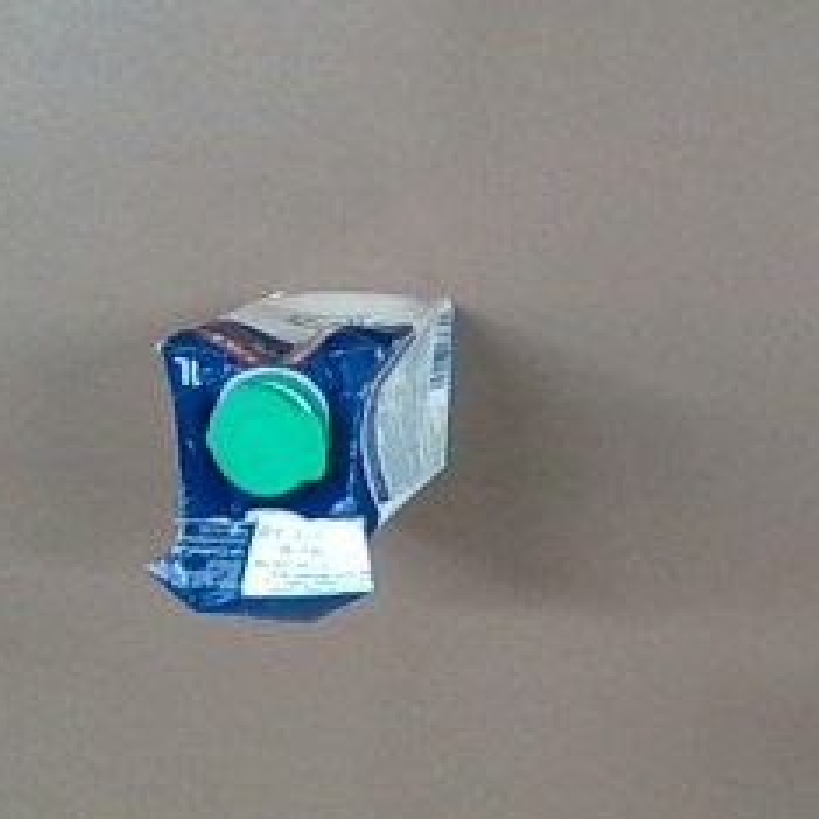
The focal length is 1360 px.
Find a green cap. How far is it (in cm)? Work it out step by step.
Position in the image: (274, 418)
Opposite edges: (267, 369), (267, 495)
Apparent size = 495 - 369 = 126 px
Physical size ~ 3.4 cm
Depth = focal length * physical size / apparent size = 1360 * 3.4 / 126 = 36.7 cm
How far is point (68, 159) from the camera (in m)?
0.551
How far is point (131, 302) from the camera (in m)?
0.558
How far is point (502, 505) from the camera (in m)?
0.568
